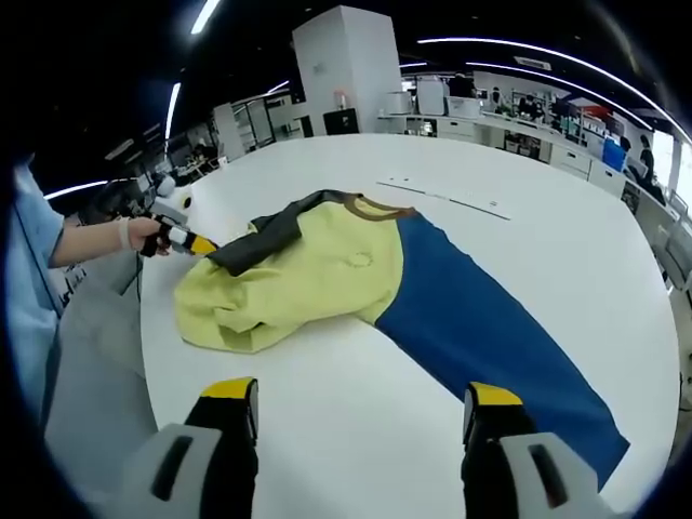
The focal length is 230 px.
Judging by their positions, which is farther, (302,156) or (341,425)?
(302,156)

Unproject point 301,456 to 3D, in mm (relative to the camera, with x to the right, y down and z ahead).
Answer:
(-44, 140, 133)

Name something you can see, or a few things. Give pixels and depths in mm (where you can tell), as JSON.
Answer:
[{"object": "dark sleeve", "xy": [266, 240], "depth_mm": 322}, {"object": "white table", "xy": [324, 433], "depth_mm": 147}, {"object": "white pillar", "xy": [346, 65]}]

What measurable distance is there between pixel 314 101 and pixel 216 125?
383.3cm

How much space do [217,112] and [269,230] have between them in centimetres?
660.9

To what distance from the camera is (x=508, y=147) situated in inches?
127.07

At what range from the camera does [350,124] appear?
2.264 m

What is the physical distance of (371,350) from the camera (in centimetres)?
19.8

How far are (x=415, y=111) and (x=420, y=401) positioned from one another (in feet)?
8.957

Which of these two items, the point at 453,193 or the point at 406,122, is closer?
the point at 453,193

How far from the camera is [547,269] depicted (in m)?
0.226

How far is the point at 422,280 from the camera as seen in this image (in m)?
0.247

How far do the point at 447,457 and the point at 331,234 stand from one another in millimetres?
316

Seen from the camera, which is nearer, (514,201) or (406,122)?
(514,201)

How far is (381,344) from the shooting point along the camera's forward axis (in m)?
0.202

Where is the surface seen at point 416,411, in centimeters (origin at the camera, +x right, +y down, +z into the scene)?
(4.6, 10.5, 15.1)

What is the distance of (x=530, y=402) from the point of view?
0.419ft

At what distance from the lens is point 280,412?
162 millimetres
